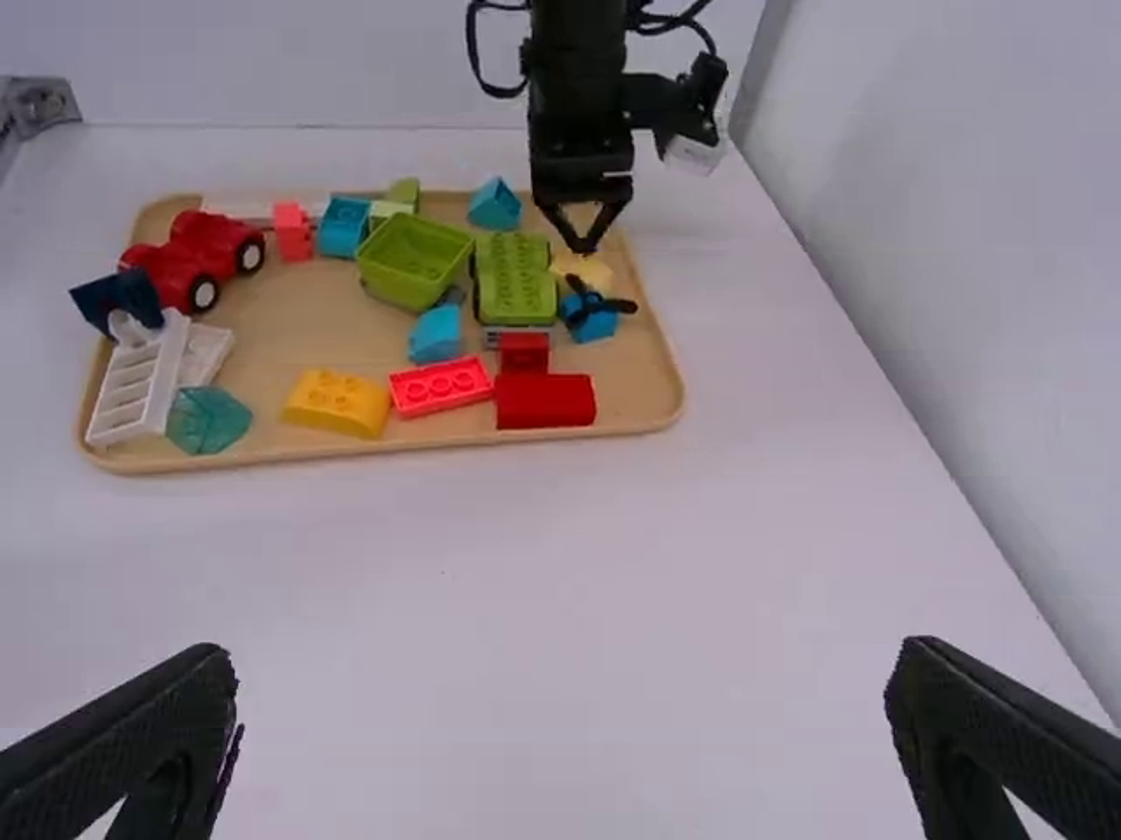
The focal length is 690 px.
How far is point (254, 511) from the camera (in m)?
0.391
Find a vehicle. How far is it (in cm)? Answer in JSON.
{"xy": [212, 249], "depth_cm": 48.0}
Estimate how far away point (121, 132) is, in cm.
60.5
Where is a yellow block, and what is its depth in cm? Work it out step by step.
Pixel: (328, 401)
Edges: (291, 393), (388, 412)
Size in the image = √((388 − 291)² + (412 − 393)²) = 99 px
Physical size ≈ 5.9 cm
Depth = focal length × physical size / size in the image = 690 × 5.9 / 99 = 41.1 cm
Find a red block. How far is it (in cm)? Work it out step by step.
Pixel: (535, 401)
Edges: (496, 401), (594, 397)
Size in the image = √((594 − 496)² + (401 − 397)²) = 98 px
Physical size ≈ 6.3 cm
Depth = focal length × physical size / size in the image = 690 × 6.3 / 98 = 44.4 cm
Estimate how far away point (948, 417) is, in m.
0.512
